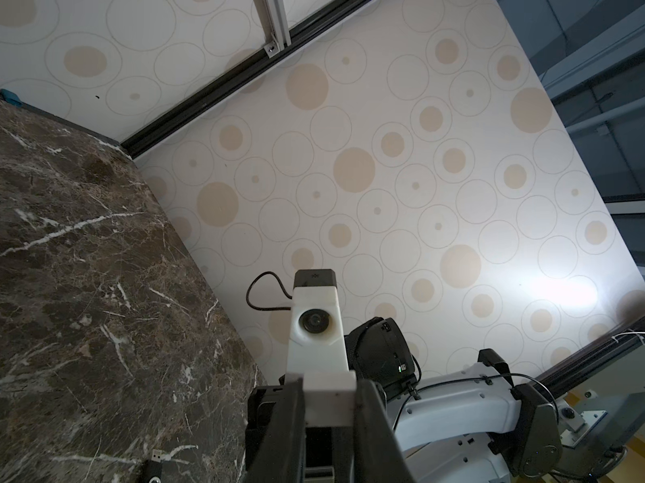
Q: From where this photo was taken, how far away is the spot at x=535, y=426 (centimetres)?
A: It's roughly 31.9 centimetres from the lens.
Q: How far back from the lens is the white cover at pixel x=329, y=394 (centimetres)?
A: It's 8.5 centimetres away.
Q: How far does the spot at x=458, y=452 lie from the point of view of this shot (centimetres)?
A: The spot at x=458, y=452 sits about 36.7 centimetres away.
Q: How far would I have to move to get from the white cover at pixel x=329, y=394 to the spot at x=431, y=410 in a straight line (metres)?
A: ~0.300 metres
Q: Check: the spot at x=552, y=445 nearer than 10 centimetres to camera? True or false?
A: false
